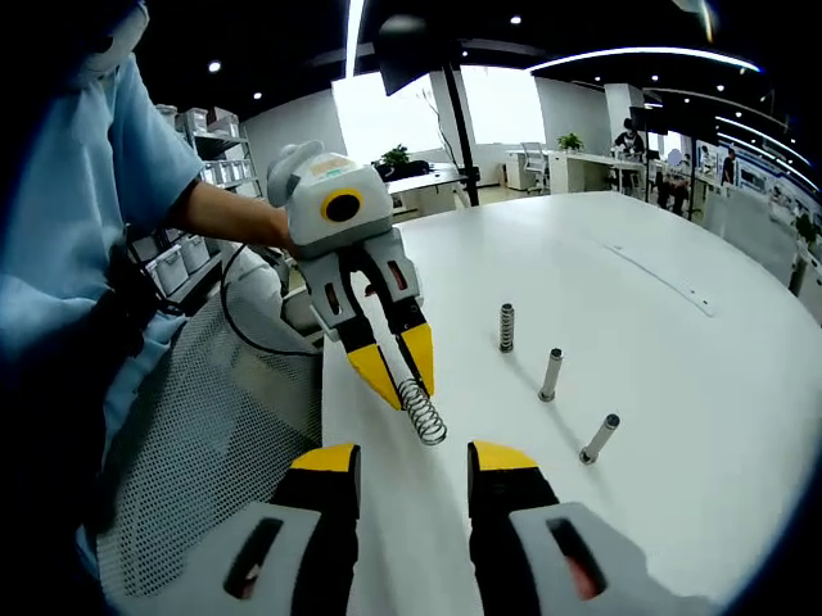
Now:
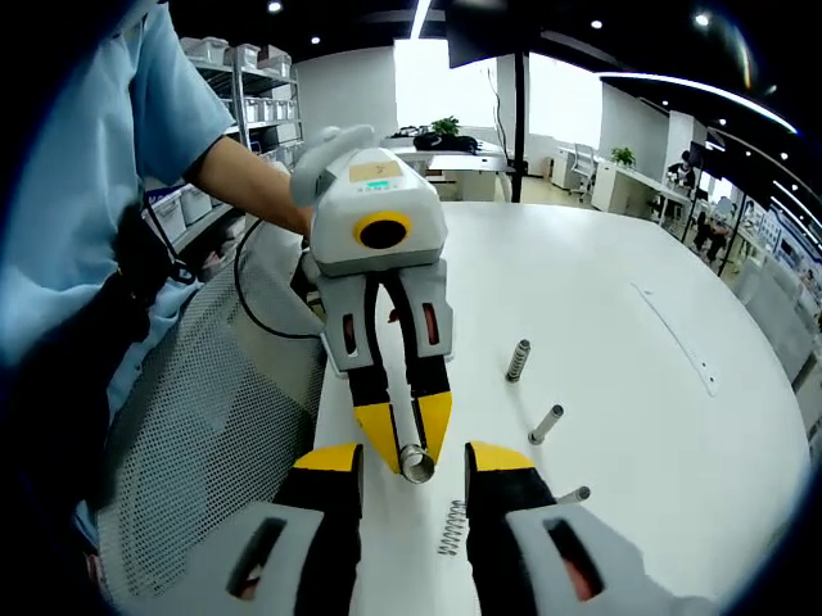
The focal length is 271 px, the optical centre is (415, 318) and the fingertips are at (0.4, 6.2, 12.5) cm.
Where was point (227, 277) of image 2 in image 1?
[215, 307]
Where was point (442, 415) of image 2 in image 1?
[426, 347]
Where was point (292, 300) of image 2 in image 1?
[279, 327]
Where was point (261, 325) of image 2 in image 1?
[252, 343]
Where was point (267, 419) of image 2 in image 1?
[270, 446]
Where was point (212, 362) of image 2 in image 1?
[209, 389]
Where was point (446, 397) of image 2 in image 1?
[424, 329]
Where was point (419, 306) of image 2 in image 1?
[385, 264]
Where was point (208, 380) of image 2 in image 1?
[207, 407]
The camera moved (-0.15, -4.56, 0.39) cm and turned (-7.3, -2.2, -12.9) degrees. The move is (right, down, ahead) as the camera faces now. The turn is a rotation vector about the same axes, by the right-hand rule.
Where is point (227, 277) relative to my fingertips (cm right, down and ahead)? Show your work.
In image 1: (215, 307)
Lens distortion: too large to triangulate
Depth ≈ 23.6 cm
Right of the camera ≈ -19.9 cm
Down from the camera ≈ -4.3 cm
Offset = (right, down, depth) - fingertips = (-19.9, -4.3, 23.6) - (0.4, 6.2, 12.5) = (-20.3, -10.5, 11.1) cm
Is that point where the fingertips would close? no
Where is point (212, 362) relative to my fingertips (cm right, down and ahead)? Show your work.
In image 1: (209, 389)
Lens distortion: too large to triangulate
Depth ≈ 20.2 cm
Right of the camera ≈ -19.2 cm
Down from the camera ≈ 4.2 cm
Offset = (right, down, depth) - fingertips = (-19.2, 4.2, 20.2) - (0.4, 6.2, 12.5) = (-19.6, -2.0, 7.7) cm
Is that point where the fingertips would close? no
